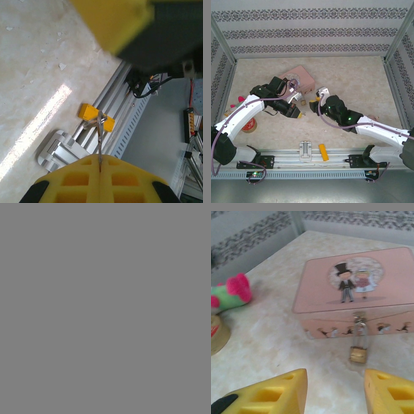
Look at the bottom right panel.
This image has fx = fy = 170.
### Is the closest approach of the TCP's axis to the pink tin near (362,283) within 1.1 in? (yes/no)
No.

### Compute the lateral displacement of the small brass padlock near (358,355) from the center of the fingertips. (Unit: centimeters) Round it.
Right by 4 cm.

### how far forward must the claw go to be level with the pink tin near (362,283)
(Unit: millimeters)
About 244 mm.

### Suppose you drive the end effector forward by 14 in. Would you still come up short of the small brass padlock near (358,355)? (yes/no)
No.

